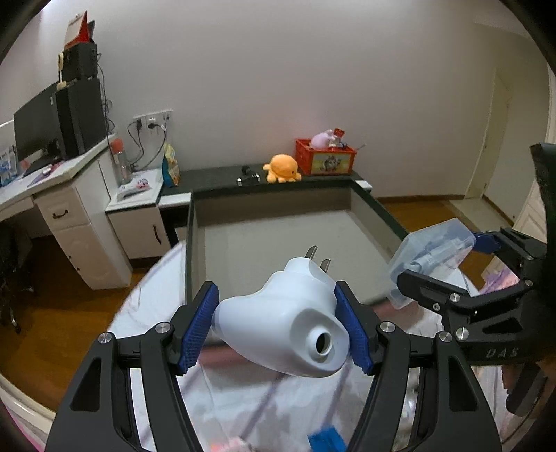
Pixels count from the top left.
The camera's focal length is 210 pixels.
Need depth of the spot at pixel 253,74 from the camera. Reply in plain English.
The spot at pixel 253,74 sits about 92.9cm away.
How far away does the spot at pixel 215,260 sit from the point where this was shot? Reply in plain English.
26.8cm from the camera.
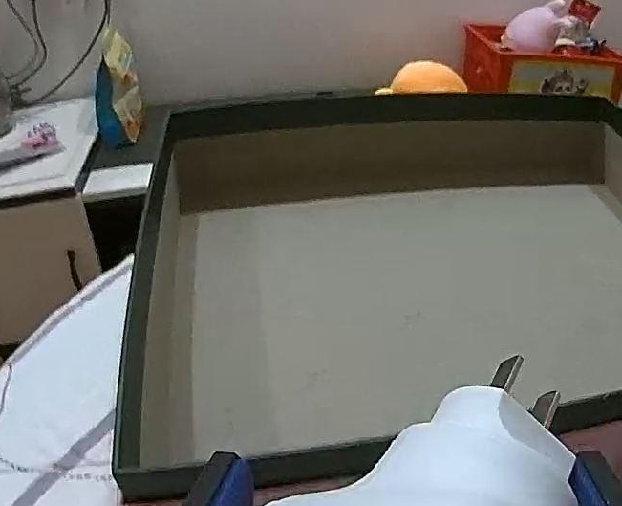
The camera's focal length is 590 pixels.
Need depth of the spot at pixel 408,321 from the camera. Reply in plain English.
The spot at pixel 408,321 sits about 25.5cm away.
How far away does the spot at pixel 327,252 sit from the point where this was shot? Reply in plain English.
29.8cm from the camera.
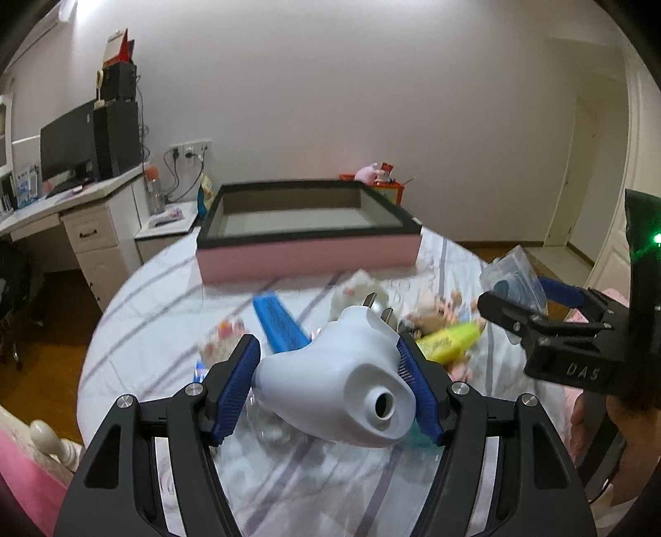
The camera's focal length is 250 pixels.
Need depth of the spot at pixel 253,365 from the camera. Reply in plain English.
The spot at pixel 253,365 sits about 10.1cm away.
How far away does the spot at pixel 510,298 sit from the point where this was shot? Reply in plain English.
13.6cm from the camera.
